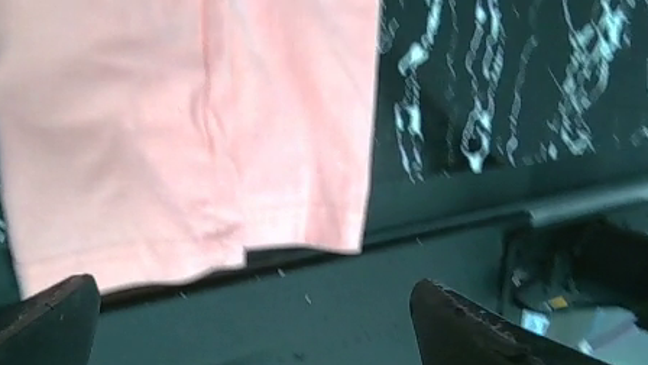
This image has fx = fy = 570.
**Question:** What's the approach distance from the fingertips to the cloth @ [180, 21]?
**Answer:** approx. 15.8 cm

**Question:** How far left or right of the fingertips is the cloth @ [180, 21]?
**Answer:** 3.7 cm left

